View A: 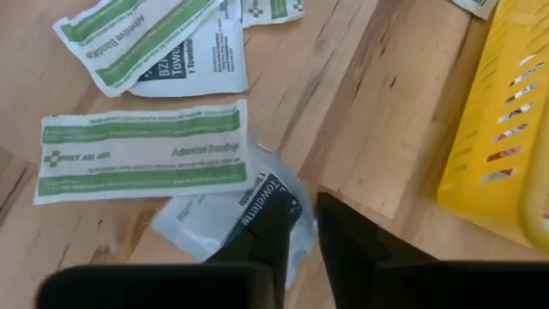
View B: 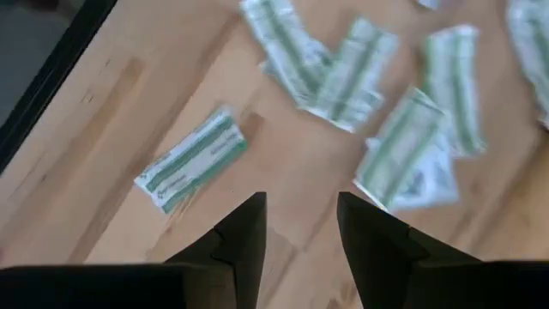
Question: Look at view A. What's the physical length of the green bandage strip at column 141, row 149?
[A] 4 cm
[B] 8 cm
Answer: B

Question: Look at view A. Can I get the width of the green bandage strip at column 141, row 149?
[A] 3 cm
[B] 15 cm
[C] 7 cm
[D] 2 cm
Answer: A

